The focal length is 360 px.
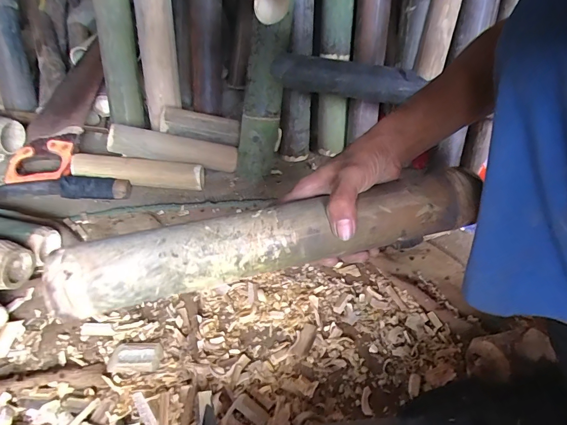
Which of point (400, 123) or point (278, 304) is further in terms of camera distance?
point (278, 304)

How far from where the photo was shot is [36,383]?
1.486ft

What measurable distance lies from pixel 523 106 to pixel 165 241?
28.3 cm

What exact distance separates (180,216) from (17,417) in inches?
14.73

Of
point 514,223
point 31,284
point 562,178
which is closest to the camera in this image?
point 562,178

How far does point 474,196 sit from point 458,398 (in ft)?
0.725

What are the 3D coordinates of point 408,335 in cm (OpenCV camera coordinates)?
(18.5, 18.2, 53.5)

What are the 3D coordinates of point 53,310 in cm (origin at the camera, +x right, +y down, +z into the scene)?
(-19.1, 8.2, 30.2)

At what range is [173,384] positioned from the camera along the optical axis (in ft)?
1.537

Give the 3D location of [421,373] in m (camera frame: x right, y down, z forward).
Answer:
(0.191, 0.222, 0.502)

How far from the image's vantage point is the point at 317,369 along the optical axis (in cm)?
49.9

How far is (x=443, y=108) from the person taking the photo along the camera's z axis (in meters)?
0.388

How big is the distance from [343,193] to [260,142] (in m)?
0.423

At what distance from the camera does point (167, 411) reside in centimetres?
44.5

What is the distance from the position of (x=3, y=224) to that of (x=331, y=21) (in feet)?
2.287

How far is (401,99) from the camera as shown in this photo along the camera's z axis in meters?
0.647

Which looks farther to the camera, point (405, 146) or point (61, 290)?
point (405, 146)

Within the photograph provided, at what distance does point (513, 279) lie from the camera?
28.2 centimetres

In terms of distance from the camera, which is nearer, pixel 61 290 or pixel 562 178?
pixel 562 178

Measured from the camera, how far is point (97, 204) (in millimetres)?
697

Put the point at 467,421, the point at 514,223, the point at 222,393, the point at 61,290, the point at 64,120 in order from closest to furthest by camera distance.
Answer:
the point at 514,223 → the point at 61,290 → the point at 467,421 → the point at 222,393 → the point at 64,120

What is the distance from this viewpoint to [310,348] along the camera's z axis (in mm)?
520

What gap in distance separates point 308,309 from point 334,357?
8.5 cm
